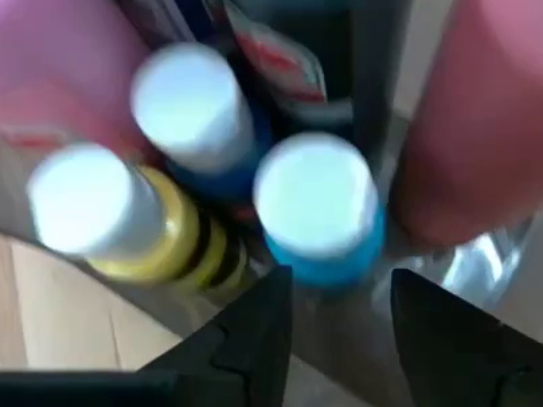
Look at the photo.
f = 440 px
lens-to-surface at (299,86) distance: 11.6 cm.
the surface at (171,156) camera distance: 11.8 cm.
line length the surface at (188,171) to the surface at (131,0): 4.8 cm.
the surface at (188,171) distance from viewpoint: 12.8 cm.
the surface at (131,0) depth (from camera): 12.0 cm.
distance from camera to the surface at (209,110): 11.1 cm.
